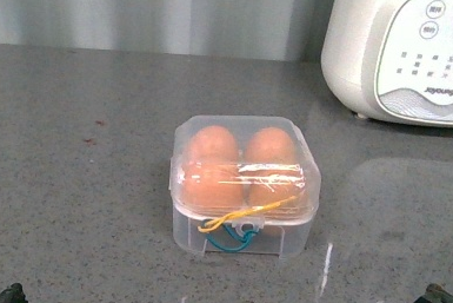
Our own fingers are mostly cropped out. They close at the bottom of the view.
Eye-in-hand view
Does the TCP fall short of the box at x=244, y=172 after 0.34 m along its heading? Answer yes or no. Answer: no
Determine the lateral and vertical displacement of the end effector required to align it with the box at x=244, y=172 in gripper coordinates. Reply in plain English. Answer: In the end effector's frame, pointing the fingers straight at the box at x=244, y=172 calls for a shift of 0.035 m to the right and 0.068 m down.
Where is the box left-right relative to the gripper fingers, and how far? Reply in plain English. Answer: The side offset from the fingertips to the box works out to 0.035 m to the right.
